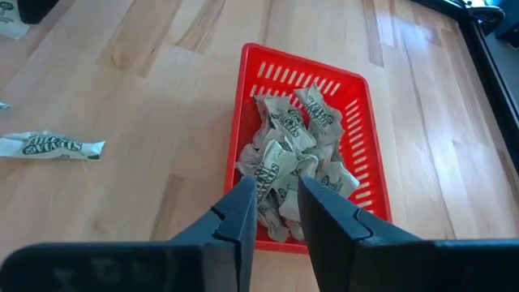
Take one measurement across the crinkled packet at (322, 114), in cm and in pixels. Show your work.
True span ≈ 5.2 cm
Edge pixels: (311, 86), (333, 141)
Apparent span = √((333 − 311)² + (141 − 86)²) = 59 px
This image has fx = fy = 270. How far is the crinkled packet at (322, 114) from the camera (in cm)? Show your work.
Depth = focal length × true span ÷ apparent span = 270 × 5.2 ÷ 59 = 23.8 cm
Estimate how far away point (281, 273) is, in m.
0.190
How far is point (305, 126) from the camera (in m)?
0.237
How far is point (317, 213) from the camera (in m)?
0.085
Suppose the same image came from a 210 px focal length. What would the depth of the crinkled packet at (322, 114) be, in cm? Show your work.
Depth = focal length × true span ÷ apparent span = 210 × 5.2 ÷ 59 = 18.5 cm
